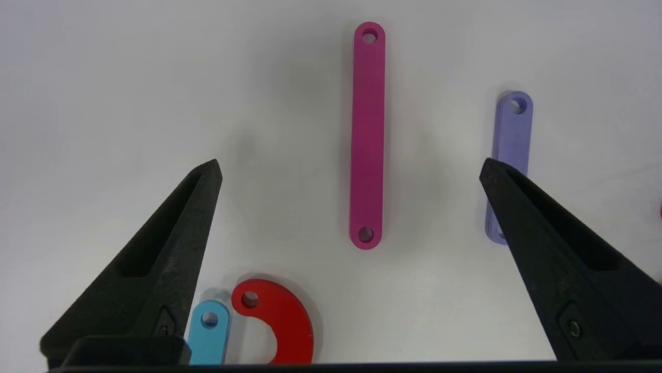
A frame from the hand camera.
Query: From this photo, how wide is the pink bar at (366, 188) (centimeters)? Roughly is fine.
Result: 2
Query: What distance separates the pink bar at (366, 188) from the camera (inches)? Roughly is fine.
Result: 7
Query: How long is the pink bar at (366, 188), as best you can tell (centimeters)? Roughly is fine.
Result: 13
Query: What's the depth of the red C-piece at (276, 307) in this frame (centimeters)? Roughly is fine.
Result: 19
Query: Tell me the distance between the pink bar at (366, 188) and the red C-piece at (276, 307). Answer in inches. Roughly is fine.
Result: 3
